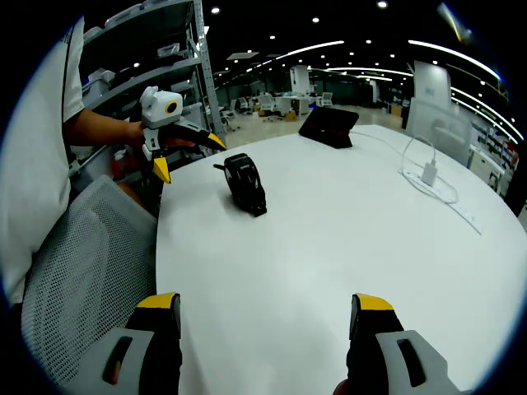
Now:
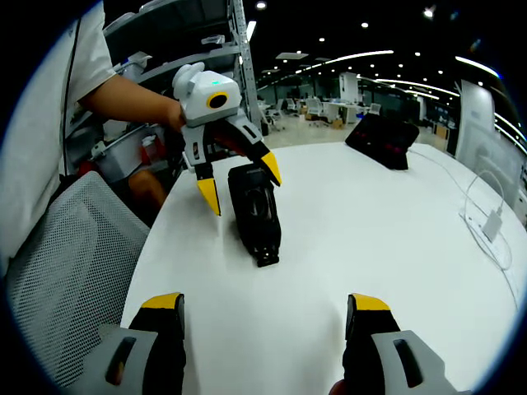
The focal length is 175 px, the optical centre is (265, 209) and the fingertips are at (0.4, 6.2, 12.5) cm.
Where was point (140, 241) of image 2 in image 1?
[152, 233]
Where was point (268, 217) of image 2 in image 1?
[256, 186]
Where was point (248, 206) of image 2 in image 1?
[244, 179]
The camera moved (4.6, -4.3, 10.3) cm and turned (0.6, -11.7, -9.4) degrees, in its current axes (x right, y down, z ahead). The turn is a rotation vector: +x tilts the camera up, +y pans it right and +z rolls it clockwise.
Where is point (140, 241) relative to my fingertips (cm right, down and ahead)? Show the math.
Match in image 1: (152, 233)
Lens distortion: too large to triangulate
Depth by eye: about 25.0 cm
Right of the camera: about -22.4 cm
Down from the camera: about 5.7 cm
From the fingertips = (right, down, depth) - fingertips = (-22.4, 5.7, 25.0) - (0.4, 6.2, 12.5) = (-22.8, -0.5, 12.5) cm
Would closing now pinch that exact spot? no
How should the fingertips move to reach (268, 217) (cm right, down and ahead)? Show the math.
Match in image 1: (256, 186)
Lens distortion: small
Without the rotation = (256, 186) rotated by (-0.6, 11.7, 9.4) degrees = (296, 189)
Disparity in x = 296 - 268 = 28 px
Pixels from centre = 296 - 265 = 31 px
Depth = (focal length * move right - pixels from centre * move ahead) / disparity = (175 * 4.6 - 31 * 10.3) / 28 = (805 - 319.3) / 28 = 485.7 / 28 = 17.3 cm
Right of the camera = (x - centre x) * depth / focal length = (268 - 265) * 17.3 / 175 = 0.3 cm
Down from the camera = (y - centre y) * depth / focal length = (217 - 209) * 17.3 / 175 = 0.8 cm
From the fingertips = (right, down, depth) - fingertips = (0.3, 0.8, 17.3) - (0.4, 6.2, 12.5) = (-0.1, -5.4, 4.8) cm
Would closing now pinch that exact spot? no
